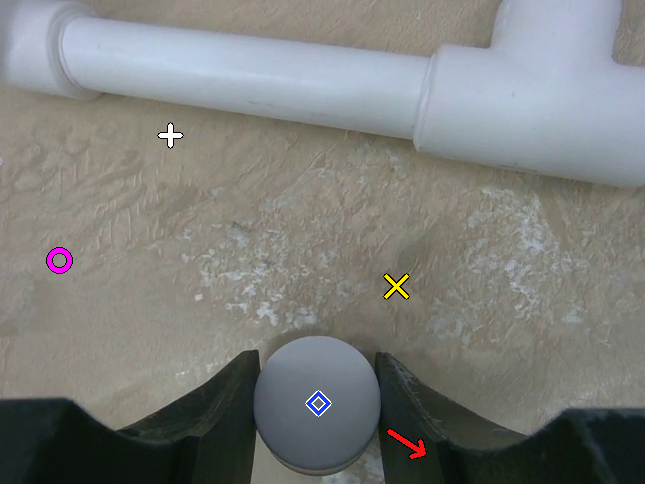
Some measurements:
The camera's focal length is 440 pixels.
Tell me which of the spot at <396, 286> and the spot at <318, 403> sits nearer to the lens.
the spot at <318, 403>
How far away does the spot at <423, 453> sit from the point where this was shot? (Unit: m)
~0.082 meters
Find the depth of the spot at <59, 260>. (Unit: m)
~0.179 meters
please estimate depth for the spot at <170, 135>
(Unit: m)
~0.174 meters
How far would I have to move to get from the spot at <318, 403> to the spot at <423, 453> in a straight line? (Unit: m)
~0.052 meters
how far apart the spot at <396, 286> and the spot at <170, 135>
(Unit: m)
~0.106 meters
